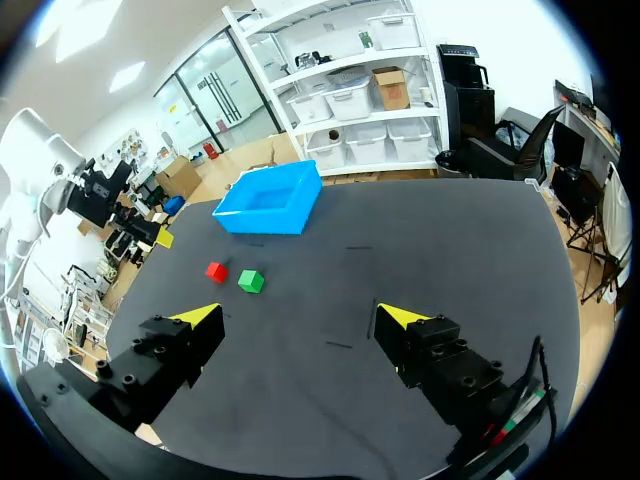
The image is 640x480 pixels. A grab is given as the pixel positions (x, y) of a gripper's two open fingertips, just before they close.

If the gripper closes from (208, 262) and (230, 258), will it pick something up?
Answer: No

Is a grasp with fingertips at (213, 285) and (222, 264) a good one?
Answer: Yes

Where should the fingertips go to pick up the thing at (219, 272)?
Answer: [[212, 290], [228, 260]]

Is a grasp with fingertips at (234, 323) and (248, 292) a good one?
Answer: No

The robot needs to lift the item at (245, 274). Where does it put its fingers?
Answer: [[246, 298], [259, 269]]

